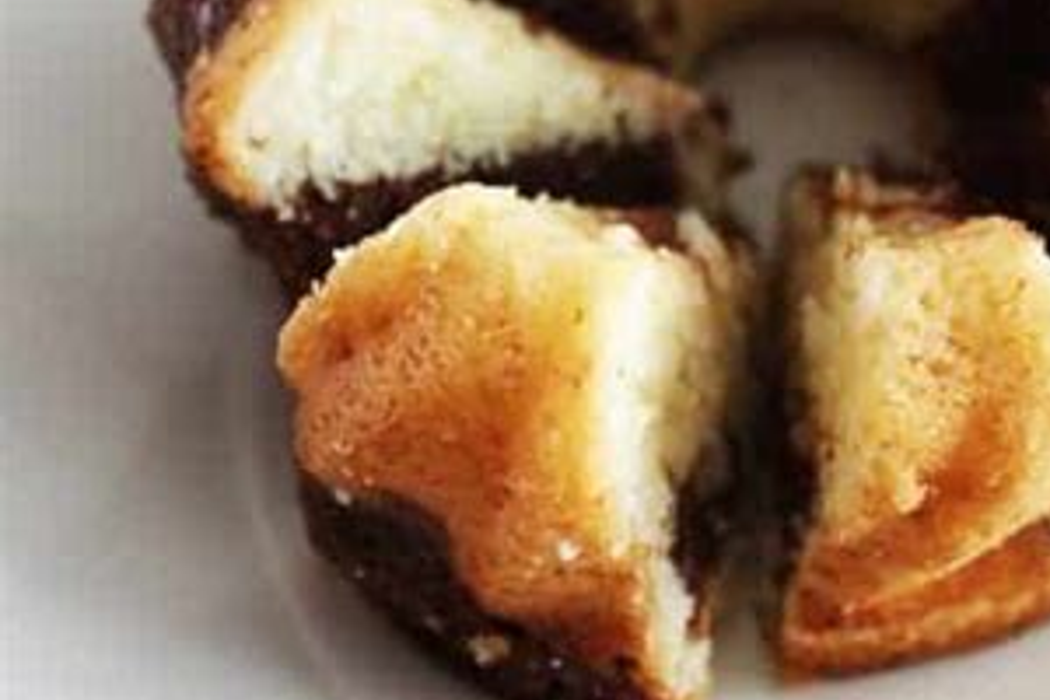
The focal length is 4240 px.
The estimated depth of the cake slice at [397, 96] from the camera is 41.8 cm.
From the lens, pixel [365, 309] is about 39.5 cm away.
Pixel [526, 505] appears at a camera distance of 38.8 cm.
